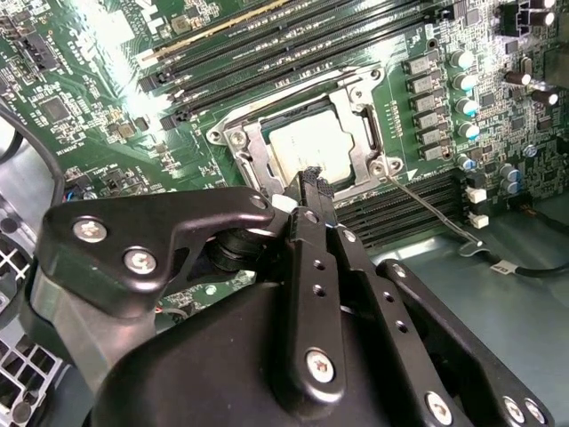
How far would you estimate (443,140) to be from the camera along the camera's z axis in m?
0.208

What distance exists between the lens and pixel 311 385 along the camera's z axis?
0.060 m

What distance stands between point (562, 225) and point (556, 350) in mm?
80

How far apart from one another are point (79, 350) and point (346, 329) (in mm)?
59

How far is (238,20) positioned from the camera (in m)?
0.171

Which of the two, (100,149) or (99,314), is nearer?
(99,314)

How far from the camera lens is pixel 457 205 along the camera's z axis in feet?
0.743

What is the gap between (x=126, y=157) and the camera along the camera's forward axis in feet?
0.668

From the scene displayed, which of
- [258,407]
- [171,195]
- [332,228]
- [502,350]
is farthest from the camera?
[502,350]

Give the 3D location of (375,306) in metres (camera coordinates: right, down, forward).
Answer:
(0.024, 0.025, 0.091)

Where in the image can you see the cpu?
[311, 147]

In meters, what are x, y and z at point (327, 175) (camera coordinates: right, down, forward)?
(0.026, -0.021, 0.207)

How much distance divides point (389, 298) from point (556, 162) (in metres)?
0.197

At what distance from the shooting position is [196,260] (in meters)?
0.108

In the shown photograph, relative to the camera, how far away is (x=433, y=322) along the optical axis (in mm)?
104

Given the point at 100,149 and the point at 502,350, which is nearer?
the point at 502,350

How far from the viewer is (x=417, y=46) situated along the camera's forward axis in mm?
183

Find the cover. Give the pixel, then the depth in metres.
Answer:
(251, 154), 0.199 metres

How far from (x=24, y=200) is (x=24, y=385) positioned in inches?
4.49

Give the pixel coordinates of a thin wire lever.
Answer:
(444,220)
